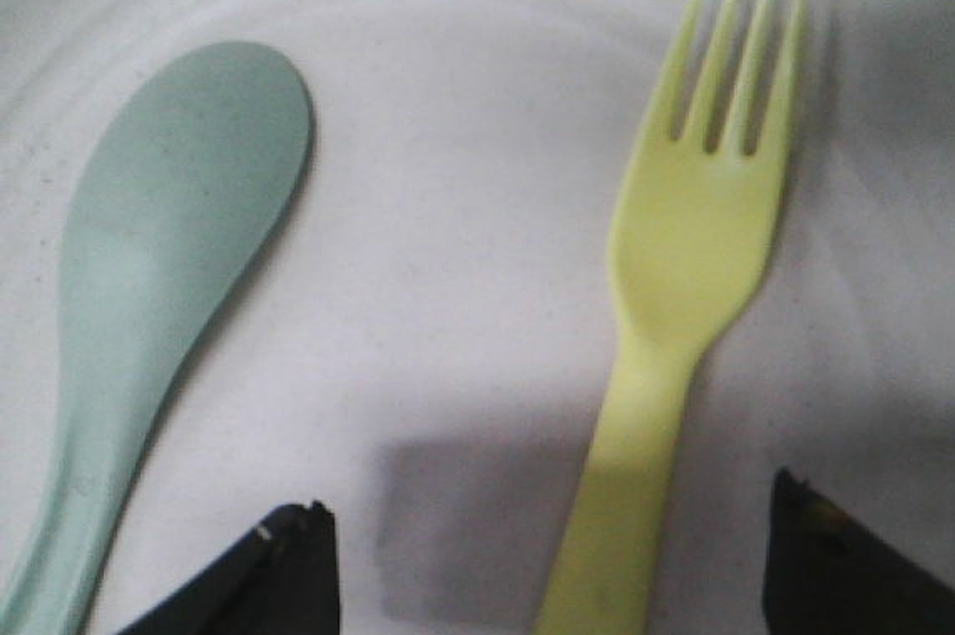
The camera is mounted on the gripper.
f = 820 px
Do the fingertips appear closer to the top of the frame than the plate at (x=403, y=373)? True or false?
false
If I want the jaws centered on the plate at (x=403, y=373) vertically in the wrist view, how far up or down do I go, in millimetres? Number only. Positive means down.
-12
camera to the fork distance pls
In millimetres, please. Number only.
135
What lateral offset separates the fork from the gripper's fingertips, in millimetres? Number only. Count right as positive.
25
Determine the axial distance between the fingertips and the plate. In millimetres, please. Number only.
38
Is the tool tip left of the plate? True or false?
false
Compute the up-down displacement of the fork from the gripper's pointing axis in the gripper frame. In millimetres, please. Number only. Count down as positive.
-47
